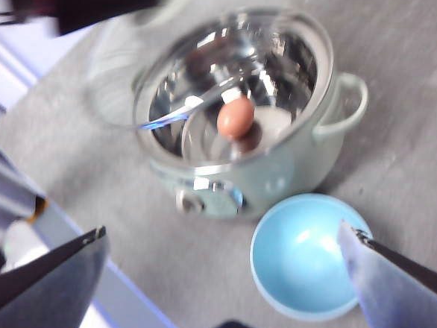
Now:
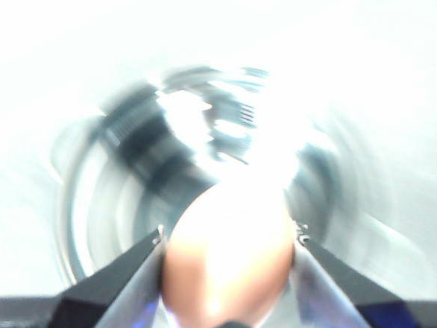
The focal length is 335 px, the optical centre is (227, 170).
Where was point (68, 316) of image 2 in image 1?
on the gripper
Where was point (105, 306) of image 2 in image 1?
on the gripper
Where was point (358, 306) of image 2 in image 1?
on the gripper
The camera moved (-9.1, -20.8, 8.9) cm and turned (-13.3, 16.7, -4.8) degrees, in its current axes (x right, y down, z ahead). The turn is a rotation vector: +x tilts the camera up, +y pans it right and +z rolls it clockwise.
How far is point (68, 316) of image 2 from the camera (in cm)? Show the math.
In image 1: it moves with the camera, so can't triangulate
Estimated depth: about 9.3 cm
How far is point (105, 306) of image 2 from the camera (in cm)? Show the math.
In image 1: it moves with the camera, so can't triangulate
Estimated depth: about 10.5 cm
